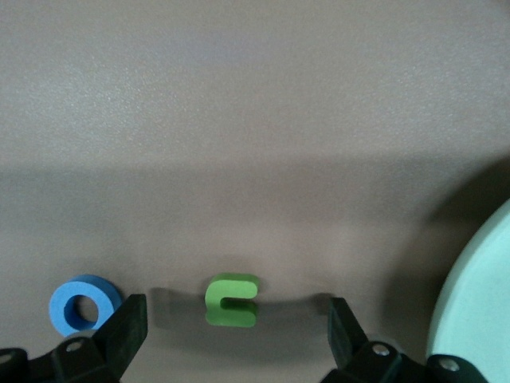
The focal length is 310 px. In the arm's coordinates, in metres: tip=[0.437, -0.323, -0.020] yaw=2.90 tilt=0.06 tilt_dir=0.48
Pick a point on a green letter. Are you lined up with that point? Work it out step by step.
Green letter: at (232, 301)
Going straight down, the gripper lands at: (238, 311)
Gap right in the image ≈ -0.001 m
Gap up in the image ≈ 0.013 m
Image right, in the arm's axes = (cos(yaw), sin(yaw)) = (cos(2.90), sin(2.90)) = (-0.971, 0.239)
Image up, in the arm's axes = (-sin(yaw), cos(yaw)) = (-0.239, -0.971)
Move = gap right * image right + gap up * image up = -0.001 * (-0.971, 0.239) + 0.013 * (-0.239, -0.971) = (-0.002, -0.013) m
Goal = tip + move = (0.437, -0.323) + (-0.002, -0.013) = (0.435, -0.336) m
Length of the move = sqrt((-0.002)^2 + (-0.013)^2) = 0.013 m
Lined up (within 0.02 m)? 0.013 < 0.02, so yes
